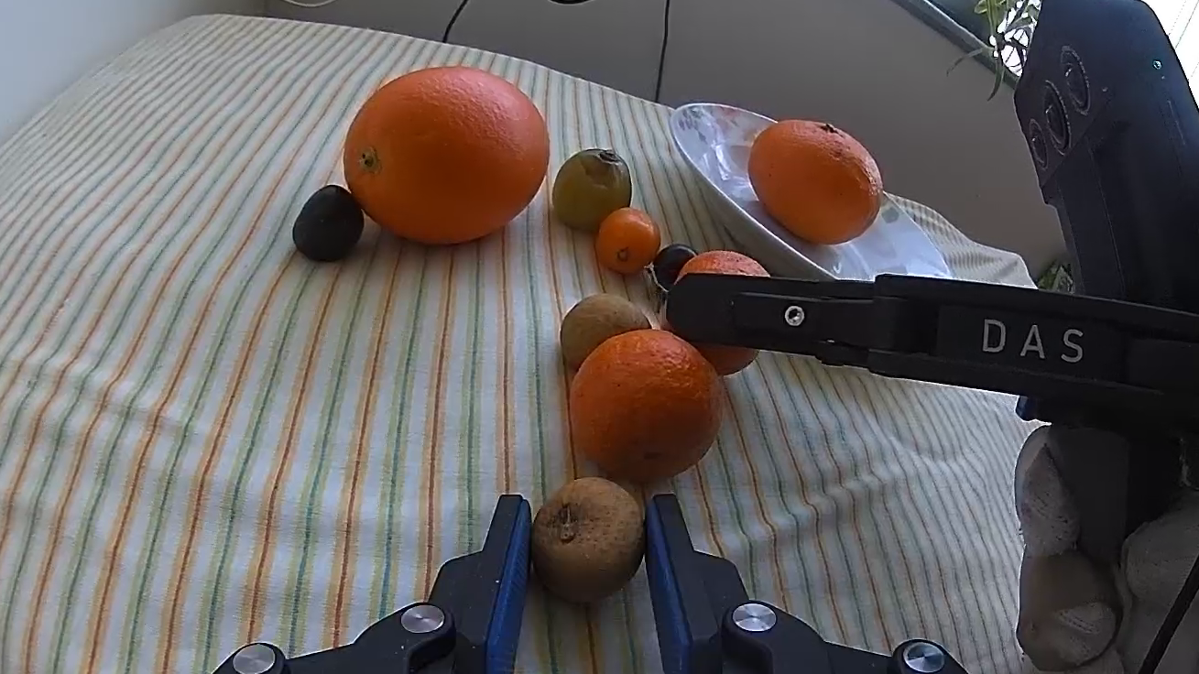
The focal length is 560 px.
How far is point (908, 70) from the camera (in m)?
0.51
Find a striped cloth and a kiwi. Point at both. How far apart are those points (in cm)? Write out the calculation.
Striped cloth: at (153, 442), depth ~ 10.7 cm
Kiwi: at (591, 525), depth ~ 11.3 cm
Difference across the image ~ 10.8 cm
Depth difference = 11.3 - 10.7 = 0.6 cm
Straight-line distance = sqrt(difference across the image**2 + depth difference**2) = sqrt(10.8**2 + 0.6**2) = 10.8 cm
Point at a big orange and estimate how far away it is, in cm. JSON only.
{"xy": [443, 148], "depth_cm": 15.8}
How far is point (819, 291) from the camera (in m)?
0.12
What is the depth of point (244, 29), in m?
0.27
